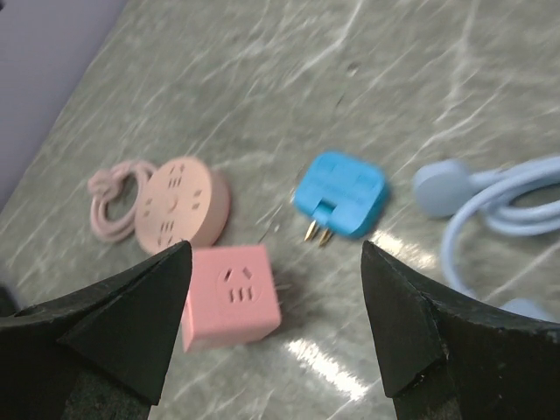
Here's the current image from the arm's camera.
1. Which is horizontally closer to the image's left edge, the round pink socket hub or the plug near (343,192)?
the round pink socket hub
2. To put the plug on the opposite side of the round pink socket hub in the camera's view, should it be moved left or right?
left
